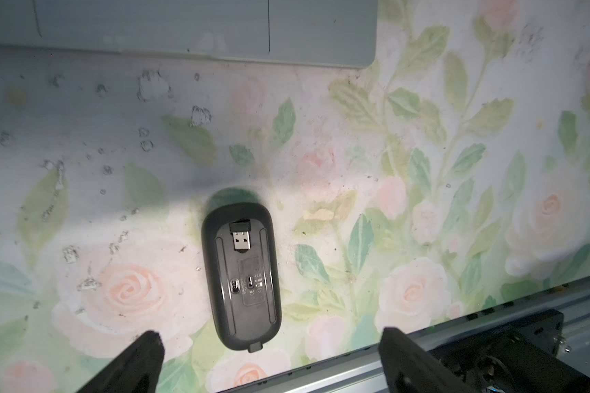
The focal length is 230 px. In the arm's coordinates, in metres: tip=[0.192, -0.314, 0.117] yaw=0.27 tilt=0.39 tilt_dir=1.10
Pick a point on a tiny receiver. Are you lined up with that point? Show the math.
Tiny receiver: pixel (241, 239)
Going straight down, the gripper lands at: (242, 253)
Offset right in the image: about 0.000 m
Offset up in the image: about 0.009 m
Image right, in the arm's axes = (cos(yaw), sin(yaw)) = (cos(0.27), sin(0.27)) = (0.964, 0.267)
Image up, in the arm's axes = (-sin(yaw), cos(yaw)) = (-0.267, 0.964)
Move = offset right * image right + offset up * image up = 0.000 * (0.964, 0.267) + 0.009 * (-0.267, 0.964) = (-0.002, 0.009) m
New position = tip + move = (0.192, -0.314) + (-0.002, 0.009) = (0.190, -0.305) m
Length of the move = sqrt((-0.002)^2 + 0.009^2) = 0.009 m
Lined up (within 0.02 m)? 0.009 < 0.02, so yes
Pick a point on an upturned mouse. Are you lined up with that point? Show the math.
Upturned mouse: pixel (245, 302)
Going straight down, the gripper lands at: (242, 253)
Offset right in the image: about 0.001 m
Offset up in the image: about -0.037 m
Image right, in the arm's axes = (cos(yaw), sin(yaw)) = (cos(0.27), sin(0.27)) = (0.964, 0.267)
Image up, in the arm's axes = (-sin(yaw), cos(yaw)) = (-0.267, 0.964)
Move = offset right * image right + offset up * image up = 0.001 * (0.964, 0.267) + (-0.037) * (-0.267, 0.964) = (0.011, -0.035) m
New position = tip + move = (0.192, -0.314) + (0.011, -0.035) = (0.203, -0.349) m
Length of the move = sqrt(0.011^2 + (-0.035)^2) = 0.037 m
Lined up (within 0.02 m)? 0.037 >= 0.02, so no
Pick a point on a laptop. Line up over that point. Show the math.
Laptop: pixel (162, 14)
Going straight down, the gripper lands at: (242, 253)
Offset right in the image: about -0.044 m
Offset up in the image: about 0.149 m
Image right, in the arm's axes = (cos(yaw), sin(yaw)) = (cos(0.27), sin(0.27)) = (0.964, 0.267)
Image up, in the arm's axes = (-sin(yaw), cos(yaw)) = (-0.267, 0.964)
Move = offset right * image right + offset up * image up = -0.044 * (0.964, 0.267) + 0.149 * (-0.267, 0.964) = (-0.082, 0.132) m
New position = tip + move = (0.192, -0.314) + (-0.082, 0.132) = (0.110, -0.182) m
Length of the move = sqrt((-0.082)^2 + 0.132^2) = 0.155 m
Already lined up (within 0.02 m)? 0.155 >= 0.02, so no
